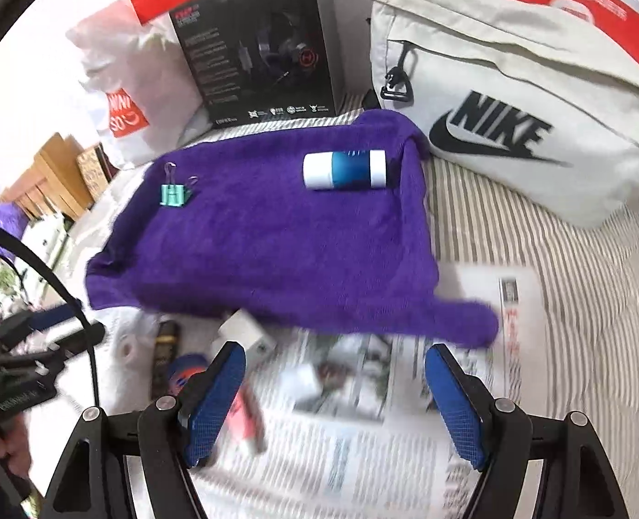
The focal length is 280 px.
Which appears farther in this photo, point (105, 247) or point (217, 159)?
point (217, 159)

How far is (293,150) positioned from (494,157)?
0.698 ft

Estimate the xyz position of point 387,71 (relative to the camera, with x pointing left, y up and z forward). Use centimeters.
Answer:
(-6.8, 19.7, 24.2)

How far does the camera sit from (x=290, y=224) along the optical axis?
0.836 ft

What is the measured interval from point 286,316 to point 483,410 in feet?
0.47

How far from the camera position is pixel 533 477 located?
99 millimetres

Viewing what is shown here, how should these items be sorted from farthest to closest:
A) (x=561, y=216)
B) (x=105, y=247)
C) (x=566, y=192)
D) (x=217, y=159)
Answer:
(x=217, y=159), (x=105, y=247), (x=561, y=216), (x=566, y=192)

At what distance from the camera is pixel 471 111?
20.4cm

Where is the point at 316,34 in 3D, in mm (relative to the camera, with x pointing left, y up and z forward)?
(8, 277, 267)

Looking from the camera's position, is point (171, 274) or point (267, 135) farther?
point (267, 135)

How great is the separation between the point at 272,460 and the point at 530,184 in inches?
12.37

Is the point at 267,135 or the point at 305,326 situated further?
the point at 267,135

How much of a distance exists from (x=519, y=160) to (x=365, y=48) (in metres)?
0.28

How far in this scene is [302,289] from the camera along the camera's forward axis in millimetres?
214

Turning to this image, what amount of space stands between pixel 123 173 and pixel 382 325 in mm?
537

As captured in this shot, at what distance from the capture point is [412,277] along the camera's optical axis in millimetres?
168

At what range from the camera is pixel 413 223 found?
0.644 ft

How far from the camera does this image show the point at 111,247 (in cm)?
26.0

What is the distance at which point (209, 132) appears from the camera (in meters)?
0.43

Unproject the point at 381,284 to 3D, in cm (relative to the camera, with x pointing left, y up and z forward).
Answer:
(-4.5, -1.8, 20.2)

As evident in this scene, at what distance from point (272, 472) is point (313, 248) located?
0.569 feet

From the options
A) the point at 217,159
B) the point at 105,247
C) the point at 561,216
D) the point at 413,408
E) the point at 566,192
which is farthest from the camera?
the point at 217,159

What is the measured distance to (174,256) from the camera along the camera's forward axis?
0.865 feet
